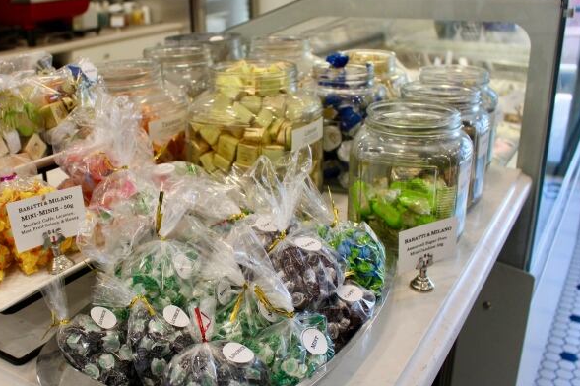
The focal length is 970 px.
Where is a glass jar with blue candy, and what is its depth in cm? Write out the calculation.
Location: (343, 111)
Opposite edges: (334, 189), (347, 57)
Span in pixels = sqrt((347 - 334)^2 + (189 - 57)^2) = 133 px
Real span: about 22.7 cm
Depth = focal length * real span / span in pixels = 970 * 22.7 / 133 = 165.6 cm
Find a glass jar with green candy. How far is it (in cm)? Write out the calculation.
Location: (409, 169)
Opposite edges: (381, 238), (434, 104)
Span in pixels = sqrt((434 - 381)^2 + (238 - 104)^2) = 144 px
Real span: about 21.1 cm
Depth = focal length * real span / span in pixels = 970 * 21.1 / 144 = 142.1 cm
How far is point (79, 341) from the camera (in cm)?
115.1
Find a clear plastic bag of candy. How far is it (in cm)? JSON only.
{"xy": [147, 331], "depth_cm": 113.0}
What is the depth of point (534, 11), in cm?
155.2
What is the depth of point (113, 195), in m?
1.335
